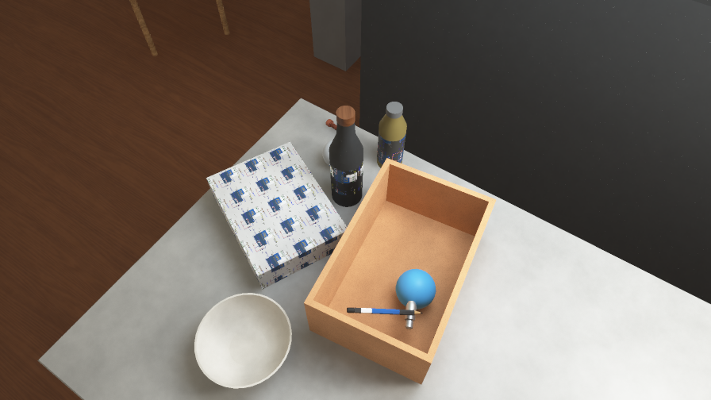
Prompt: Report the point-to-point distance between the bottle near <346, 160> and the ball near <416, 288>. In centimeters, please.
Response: 24.2

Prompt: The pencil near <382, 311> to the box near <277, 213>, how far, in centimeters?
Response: 26.1

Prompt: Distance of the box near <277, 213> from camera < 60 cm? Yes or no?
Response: No.

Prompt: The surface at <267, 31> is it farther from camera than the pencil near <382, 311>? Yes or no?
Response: Yes.

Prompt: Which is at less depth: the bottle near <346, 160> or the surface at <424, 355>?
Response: surface at <424, 355>

